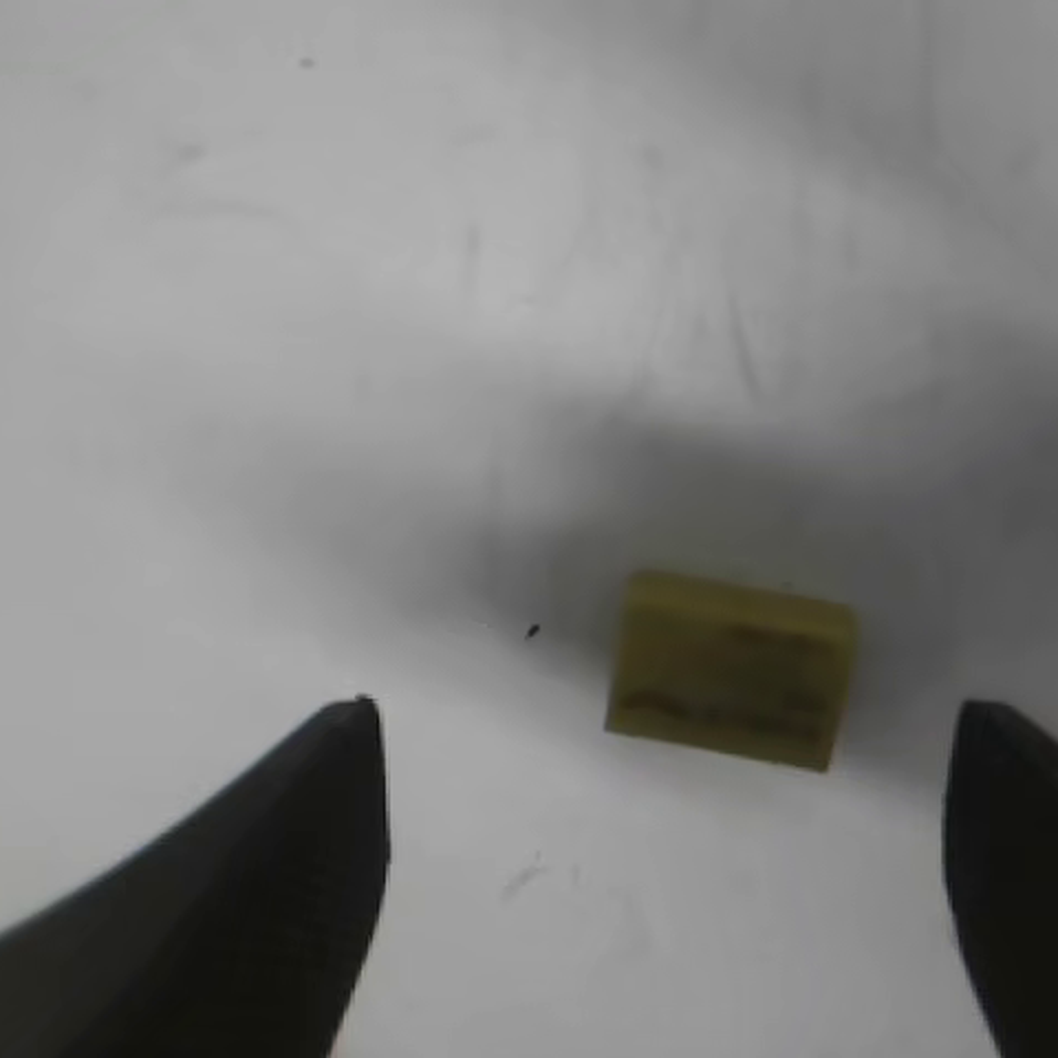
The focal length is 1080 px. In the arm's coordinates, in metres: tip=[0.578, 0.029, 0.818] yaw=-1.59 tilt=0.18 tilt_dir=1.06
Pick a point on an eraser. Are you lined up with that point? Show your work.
Eraser: at (730, 668)
Going straight down, the gripper lands at: (691, 696)
Error right in the picture ≈ 0.005 m
Error up in the picture ≈ 0.004 m
Picture right, in the arm's axes = (cos(yaw), sin(yaw)) = (cos(-1.59), sin(-1.59)) = (-0.019, -1.000)
Picture up, in the arm's axes = (-sin(yaw), cos(yaw)) = (1.000, -0.019)
Move = error right × picture right + error up × picture up = 0.005 × (-0.019, -1.000) + 0.004 × (1.000, -0.019) = (0.004, -0.005) m
Target = tip + move = (0.578, 0.029) + (0.004, -0.005) = (0.582, 0.024) m
Length of the move = √(0.004² + (-0.005)²) = 0.006 m
Lined up (within 0.02 m)? 0.006 < 0.02, so yes
